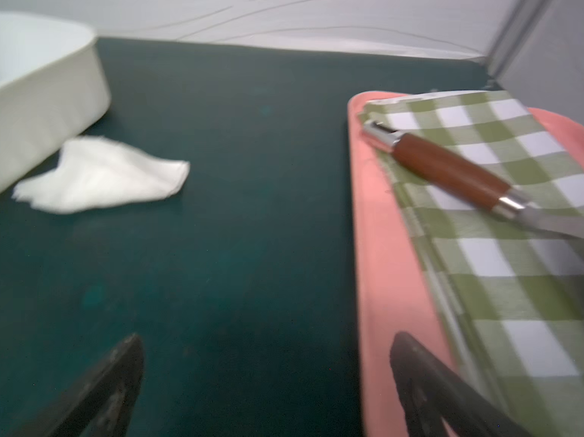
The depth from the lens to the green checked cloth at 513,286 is 15.7 centimeters.
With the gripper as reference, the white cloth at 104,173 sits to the left.
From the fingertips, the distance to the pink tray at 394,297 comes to 9.7 centimeters.
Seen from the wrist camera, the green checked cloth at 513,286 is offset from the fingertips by 15.4 centimeters right.
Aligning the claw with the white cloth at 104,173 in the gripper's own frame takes 11.9 centimeters left and 2.3 centimeters up.
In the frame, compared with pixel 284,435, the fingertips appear higher.
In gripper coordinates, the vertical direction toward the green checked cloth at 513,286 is down.
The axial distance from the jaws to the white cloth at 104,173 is 11.7 centimeters.
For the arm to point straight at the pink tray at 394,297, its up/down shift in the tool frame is 2.6 centimeters down.
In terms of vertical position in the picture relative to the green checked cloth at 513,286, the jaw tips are further down.
